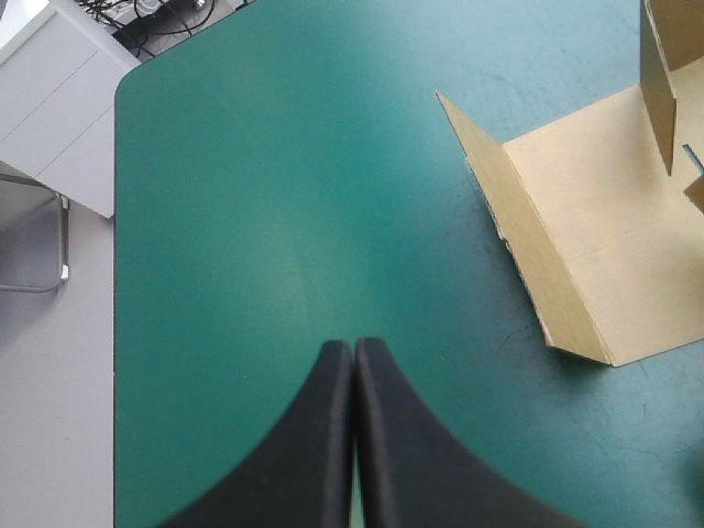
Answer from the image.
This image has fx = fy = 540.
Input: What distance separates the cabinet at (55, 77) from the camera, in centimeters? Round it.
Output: 137 cm
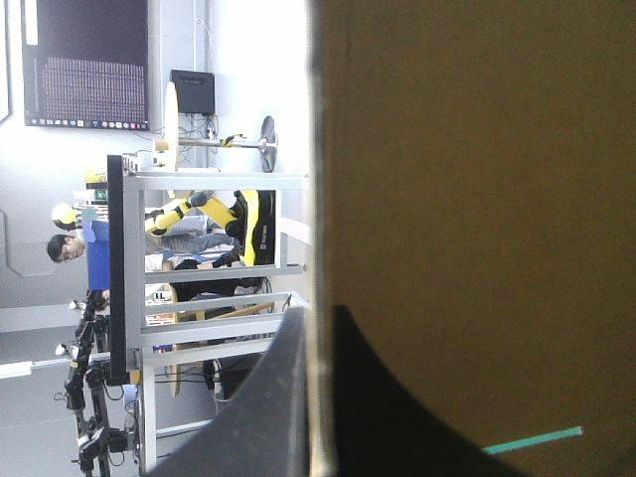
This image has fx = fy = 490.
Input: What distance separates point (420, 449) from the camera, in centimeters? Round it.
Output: 6 cm
